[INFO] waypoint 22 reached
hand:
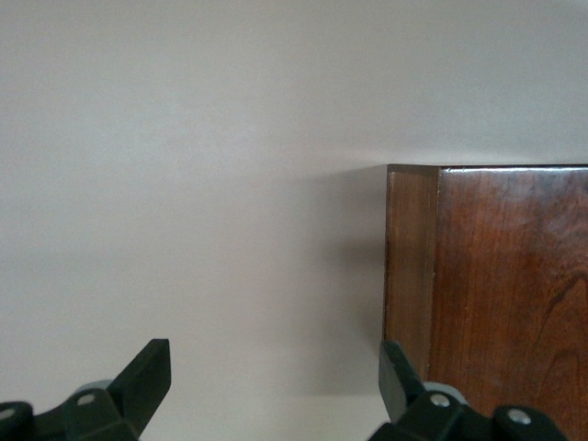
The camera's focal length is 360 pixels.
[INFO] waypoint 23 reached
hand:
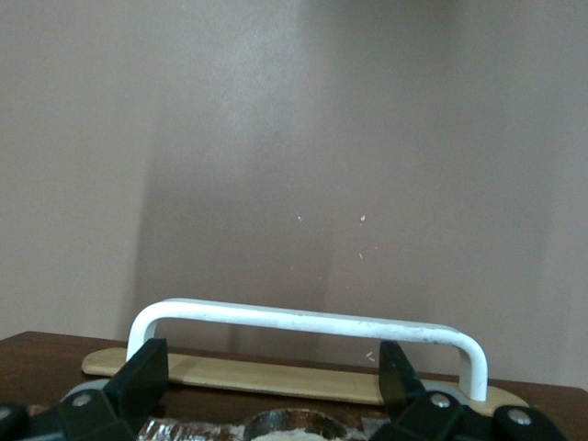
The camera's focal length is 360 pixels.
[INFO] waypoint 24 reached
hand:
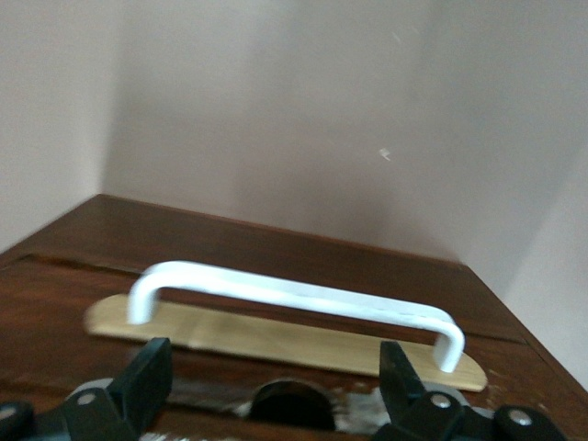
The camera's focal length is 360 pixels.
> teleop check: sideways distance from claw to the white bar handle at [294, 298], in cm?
To be in line with the white bar handle at [294, 298], the fingertips should slide 0.9 centimetres right.
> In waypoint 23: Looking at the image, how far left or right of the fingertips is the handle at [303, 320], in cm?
To be in line with the handle at [303, 320], the fingertips should slide 1.3 centimetres right.
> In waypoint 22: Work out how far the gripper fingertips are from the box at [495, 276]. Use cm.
From the fingertips, the distance to the box at [495, 276] comes to 30.6 centimetres.
